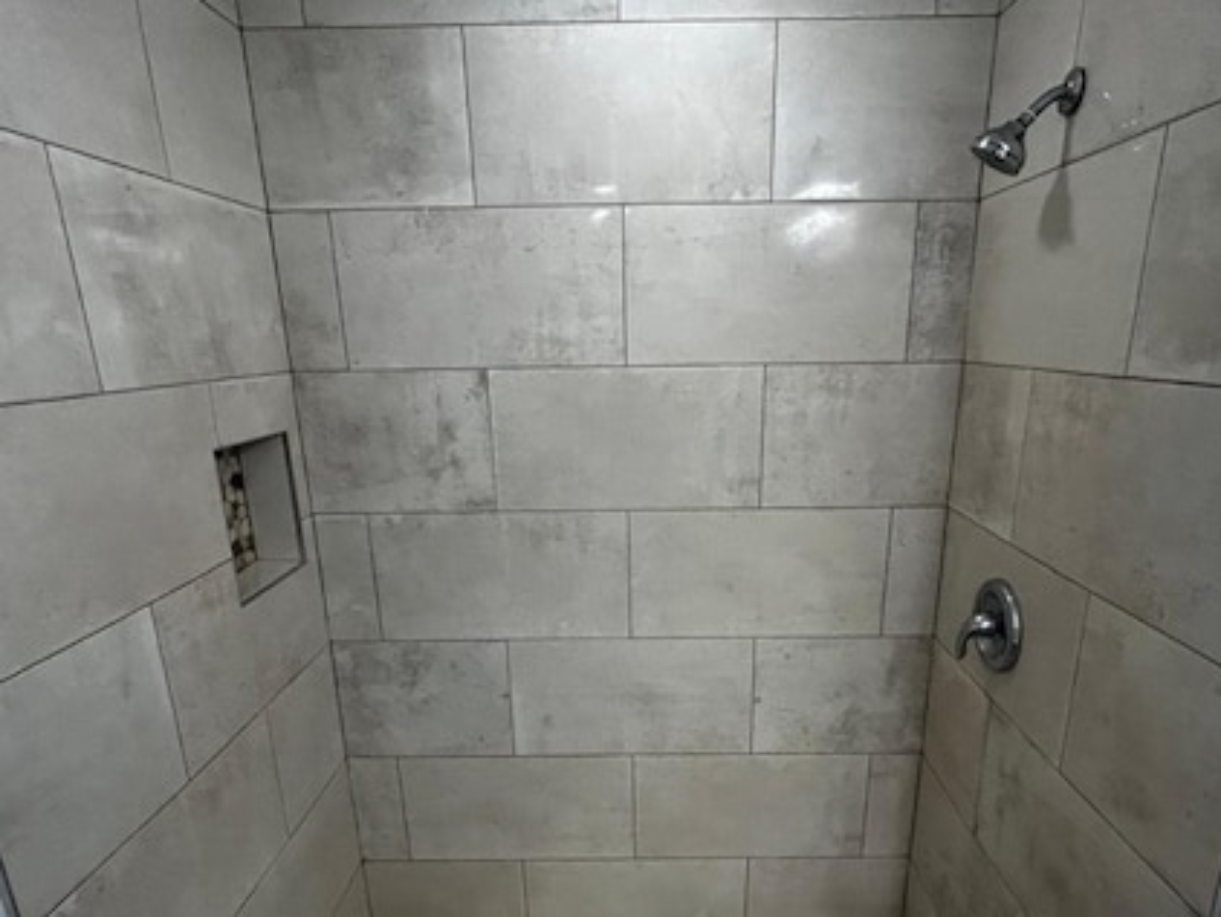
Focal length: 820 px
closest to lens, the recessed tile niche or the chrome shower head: The chrome shower head.
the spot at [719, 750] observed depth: 1.74m.
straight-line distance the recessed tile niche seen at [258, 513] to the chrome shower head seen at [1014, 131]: 1.41m.
